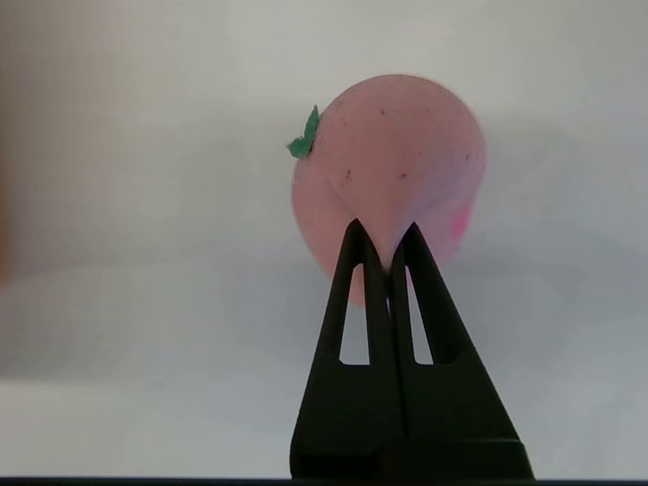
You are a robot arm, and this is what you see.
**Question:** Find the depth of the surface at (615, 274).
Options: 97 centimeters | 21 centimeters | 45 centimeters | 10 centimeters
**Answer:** 21 centimeters

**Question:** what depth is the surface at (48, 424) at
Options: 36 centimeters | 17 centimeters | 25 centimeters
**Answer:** 25 centimeters

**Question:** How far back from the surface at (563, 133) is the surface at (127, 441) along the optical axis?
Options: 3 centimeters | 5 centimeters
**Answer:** 5 centimeters

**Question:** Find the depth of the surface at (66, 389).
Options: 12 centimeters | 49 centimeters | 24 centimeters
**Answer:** 24 centimeters

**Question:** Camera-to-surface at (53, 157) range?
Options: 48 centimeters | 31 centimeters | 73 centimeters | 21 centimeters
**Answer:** 21 centimeters

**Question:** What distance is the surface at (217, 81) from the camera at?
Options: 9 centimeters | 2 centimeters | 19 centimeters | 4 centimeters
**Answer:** 19 centimeters

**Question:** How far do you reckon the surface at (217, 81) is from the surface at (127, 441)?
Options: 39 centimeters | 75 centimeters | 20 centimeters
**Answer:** 20 centimeters

